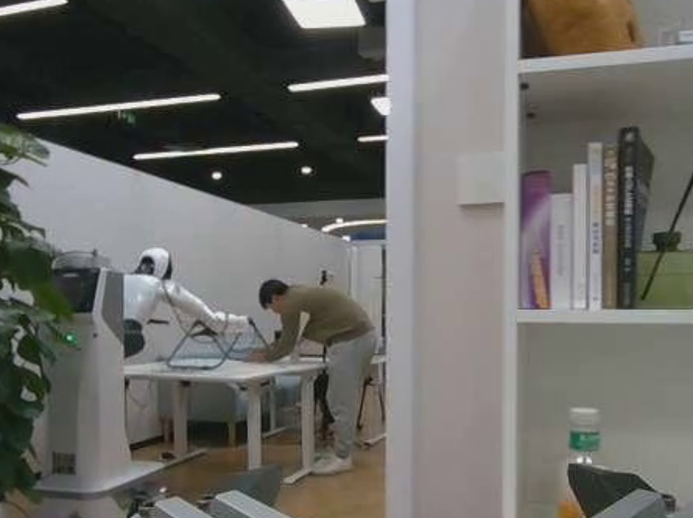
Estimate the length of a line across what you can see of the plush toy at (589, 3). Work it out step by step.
Physical span: about 14.8 cm
Edge pixels: (525, 5), (630, 2)
Apparent span = sqrt((630 - 525)^2 + (5 - 2)^2) = 105 px
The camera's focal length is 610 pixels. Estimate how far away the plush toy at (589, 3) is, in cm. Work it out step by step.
Distance from the camera = focal length * physical span / apparent span = 610 * 14.8 / 105 = 86.0 cm
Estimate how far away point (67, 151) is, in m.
4.10
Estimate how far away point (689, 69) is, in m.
0.81
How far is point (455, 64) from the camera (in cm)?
110.7
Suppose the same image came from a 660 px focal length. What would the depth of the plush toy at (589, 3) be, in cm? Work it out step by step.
Distance from the camera = focal length * physical span / apparent span = 660 * 14.8 / 105 = 93.0 cm
